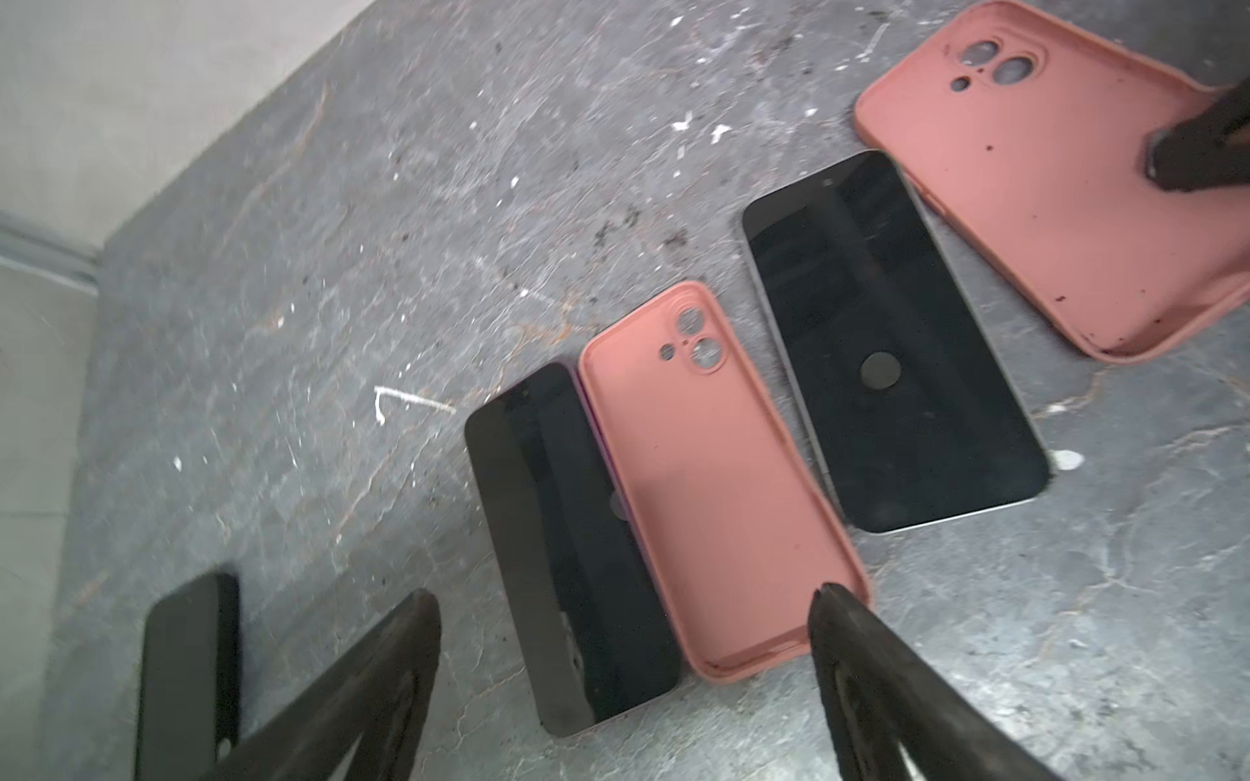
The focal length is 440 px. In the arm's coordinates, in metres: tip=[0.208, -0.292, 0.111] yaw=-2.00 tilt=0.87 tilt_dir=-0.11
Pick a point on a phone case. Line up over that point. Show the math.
Phone case: pixel (739, 532)
Where the gripper would land: (703, 582)
Offset right in the picture ≈ 0.016 m
Offset up in the picture ≈ 0.018 m
Picture right, in the arm's axes = (cos(yaw), sin(yaw)) = (cos(-2.00), sin(-2.00)) = (-0.416, -0.909)
Picture up, in the arm's axes = (-sin(yaw), cos(yaw)) = (0.909, -0.416)
Move = offset right * picture right + offset up * picture up = 0.016 * (-0.416, -0.909) + 0.018 * (0.909, -0.416) = (0.010, -0.022) m
New position = tip + move = (0.208, -0.292) + (0.010, -0.022) = (0.218, -0.314) m
Distance to move = sqrt(0.010^2 + (-0.022)^2) = 0.024 m
Already lined up (within 0.02 m)? 0.024 >= 0.02, so no
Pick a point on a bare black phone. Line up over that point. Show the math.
Bare black phone: pixel (189, 673)
Where the gripper would land: (703, 582)
Offset right in the picture ≈ -0.311 m
Offset up in the picture ≈ -0.052 m
Picture right, in the arm's axes = (cos(yaw), sin(yaw)) = (cos(-2.00), sin(-2.00)) = (-0.416, -0.909)
Picture up, in the arm's axes = (-sin(yaw), cos(yaw)) = (0.909, -0.416)
Move = offset right * picture right + offset up * picture up = -0.311 * (-0.416, -0.909) + (-0.052) * (0.909, -0.416) = (0.082, 0.304) m
New position = tip + move = (0.208, -0.292) + (0.082, 0.304) = (0.290, 0.012) m
Distance to move = sqrt(0.082^2 + 0.304^2) = 0.315 m
Already lined up (within 0.02 m)? 0.315 >= 0.02, so no
